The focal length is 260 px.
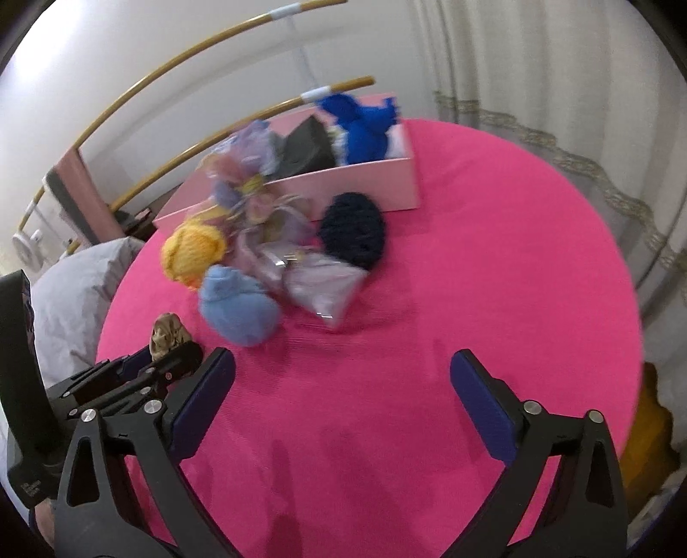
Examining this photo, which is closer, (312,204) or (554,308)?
(554,308)

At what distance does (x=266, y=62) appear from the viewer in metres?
1.023

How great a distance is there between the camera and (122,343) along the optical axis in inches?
8.32

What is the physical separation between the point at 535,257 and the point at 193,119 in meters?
1.630

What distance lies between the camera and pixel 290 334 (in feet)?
0.544

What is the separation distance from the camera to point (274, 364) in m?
0.155

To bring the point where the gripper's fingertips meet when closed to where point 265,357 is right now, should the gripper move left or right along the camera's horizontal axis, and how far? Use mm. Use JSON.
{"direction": "left", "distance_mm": 50}

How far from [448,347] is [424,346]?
0.013 m

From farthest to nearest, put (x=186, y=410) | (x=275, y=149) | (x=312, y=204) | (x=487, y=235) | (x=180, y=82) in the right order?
(x=180, y=82), (x=275, y=149), (x=312, y=204), (x=487, y=235), (x=186, y=410)

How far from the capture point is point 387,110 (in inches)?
8.86

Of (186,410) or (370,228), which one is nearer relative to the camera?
(186,410)

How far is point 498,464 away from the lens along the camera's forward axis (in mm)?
87

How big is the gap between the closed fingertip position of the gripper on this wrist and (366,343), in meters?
0.024

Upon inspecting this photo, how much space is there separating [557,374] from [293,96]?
1.587 m

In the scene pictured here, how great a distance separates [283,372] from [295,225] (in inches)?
4.36

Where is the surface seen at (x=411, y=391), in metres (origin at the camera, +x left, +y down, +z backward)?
(-0.037, 0.059, -0.125)

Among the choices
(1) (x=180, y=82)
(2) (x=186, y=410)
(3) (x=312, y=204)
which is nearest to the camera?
(2) (x=186, y=410)

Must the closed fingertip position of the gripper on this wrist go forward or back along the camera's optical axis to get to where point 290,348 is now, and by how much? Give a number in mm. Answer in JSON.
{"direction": "forward", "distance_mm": 30}

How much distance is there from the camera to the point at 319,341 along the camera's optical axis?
0.158 meters

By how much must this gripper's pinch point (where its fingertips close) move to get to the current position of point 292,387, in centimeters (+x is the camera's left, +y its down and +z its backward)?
(2.9, 2.7, -1.4)

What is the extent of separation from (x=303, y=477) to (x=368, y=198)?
0.187 m

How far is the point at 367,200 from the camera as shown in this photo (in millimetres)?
188

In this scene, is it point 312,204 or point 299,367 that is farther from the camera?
point 312,204

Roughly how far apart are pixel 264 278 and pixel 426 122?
32.5cm

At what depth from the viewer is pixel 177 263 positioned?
0.159 m

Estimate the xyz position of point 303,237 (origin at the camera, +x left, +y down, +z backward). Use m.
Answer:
(0.030, -0.032, -0.208)

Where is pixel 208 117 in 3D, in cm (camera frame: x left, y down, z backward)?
(74.3, -89.8, -115.5)
